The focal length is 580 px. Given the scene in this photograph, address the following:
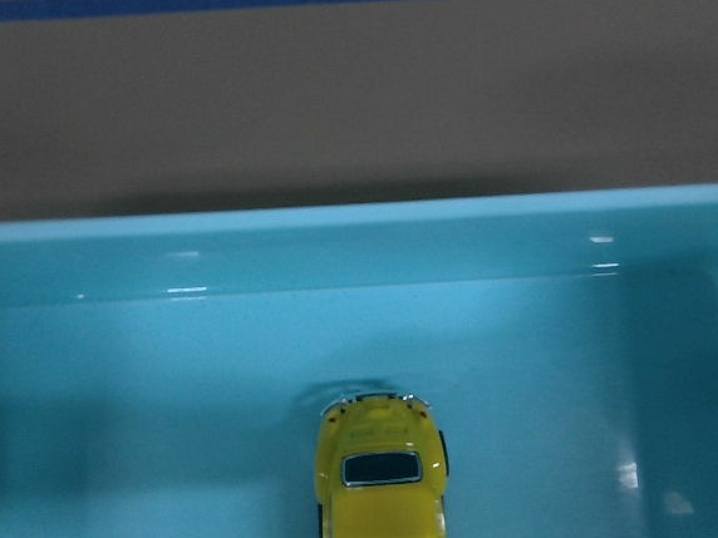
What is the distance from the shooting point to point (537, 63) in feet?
0.907

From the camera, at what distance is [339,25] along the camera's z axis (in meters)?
0.276

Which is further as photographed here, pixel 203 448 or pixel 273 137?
pixel 273 137

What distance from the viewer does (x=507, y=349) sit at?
257mm

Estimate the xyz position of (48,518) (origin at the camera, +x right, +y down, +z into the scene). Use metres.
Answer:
(-0.131, 0.105, 0.245)

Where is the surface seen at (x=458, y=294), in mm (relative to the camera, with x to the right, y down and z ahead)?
(45, 11, 260)

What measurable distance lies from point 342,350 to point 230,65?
144 mm

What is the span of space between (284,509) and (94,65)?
22.0cm

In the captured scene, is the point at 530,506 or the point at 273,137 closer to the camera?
the point at 530,506

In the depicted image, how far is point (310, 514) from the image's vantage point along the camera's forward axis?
0.805 ft

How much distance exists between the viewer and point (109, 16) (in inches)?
10.83

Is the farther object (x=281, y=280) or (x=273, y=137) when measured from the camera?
(x=273, y=137)

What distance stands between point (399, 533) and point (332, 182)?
5.89 inches

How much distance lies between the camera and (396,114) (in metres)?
0.271

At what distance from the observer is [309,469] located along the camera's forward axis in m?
0.248

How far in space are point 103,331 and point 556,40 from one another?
0.250m

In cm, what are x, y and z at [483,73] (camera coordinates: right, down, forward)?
(6.0, -9.4, 27.4)

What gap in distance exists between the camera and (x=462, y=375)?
255 millimetres

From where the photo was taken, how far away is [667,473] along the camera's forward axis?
253 mm

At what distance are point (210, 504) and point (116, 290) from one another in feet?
0.323

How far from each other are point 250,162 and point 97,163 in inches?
2.78
